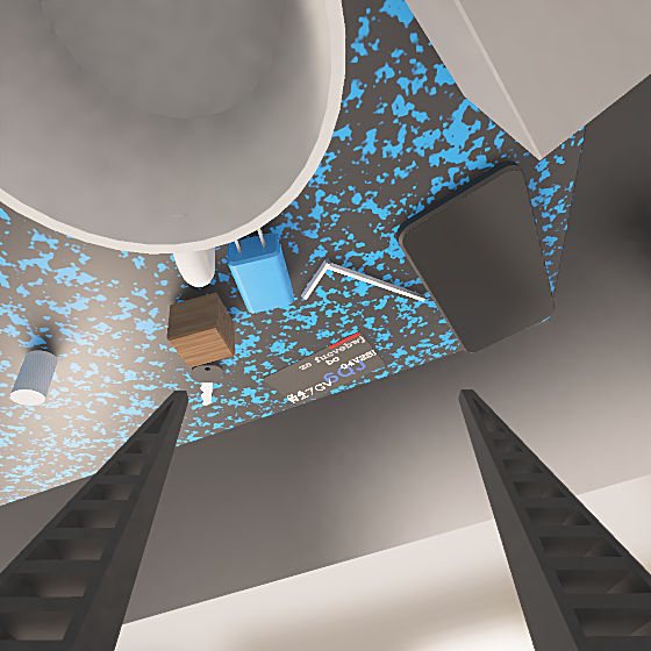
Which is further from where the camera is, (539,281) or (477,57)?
(539,281)

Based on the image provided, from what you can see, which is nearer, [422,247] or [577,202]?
[422,247]

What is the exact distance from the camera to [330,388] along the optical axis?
1.115ft

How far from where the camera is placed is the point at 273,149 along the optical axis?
0.12m

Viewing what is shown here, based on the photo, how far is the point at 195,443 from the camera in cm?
181.8

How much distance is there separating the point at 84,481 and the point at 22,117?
2.22 metres

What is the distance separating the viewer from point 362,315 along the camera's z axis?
0.918 ft

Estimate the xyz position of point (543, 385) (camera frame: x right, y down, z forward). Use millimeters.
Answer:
(1107, 304, 2031)

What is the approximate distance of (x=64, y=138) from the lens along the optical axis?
11.6cm

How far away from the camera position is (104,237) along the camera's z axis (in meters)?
0.10

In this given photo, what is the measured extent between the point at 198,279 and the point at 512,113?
0.376ft

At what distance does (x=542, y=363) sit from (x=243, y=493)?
1.76 metres

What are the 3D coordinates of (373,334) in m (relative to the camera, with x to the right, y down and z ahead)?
(0.036, 0.006, 0.297)

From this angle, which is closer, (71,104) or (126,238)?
(126,238)

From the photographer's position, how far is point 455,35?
122mm

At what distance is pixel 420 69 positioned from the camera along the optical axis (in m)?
0.17

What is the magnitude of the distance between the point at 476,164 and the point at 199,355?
7.30 inches

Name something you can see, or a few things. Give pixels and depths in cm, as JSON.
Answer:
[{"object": "cube", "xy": [201, 330], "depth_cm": 22.1}, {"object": "charger", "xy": [260, 272], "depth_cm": 20.9}, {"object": "hex key", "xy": [358, 277], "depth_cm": 24.7}, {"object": "card", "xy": [326, 369], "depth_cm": 31.8}, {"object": "mug", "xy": [165, 116], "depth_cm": 16.2}, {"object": "cap", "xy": [34, 378], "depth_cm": 23.5}]
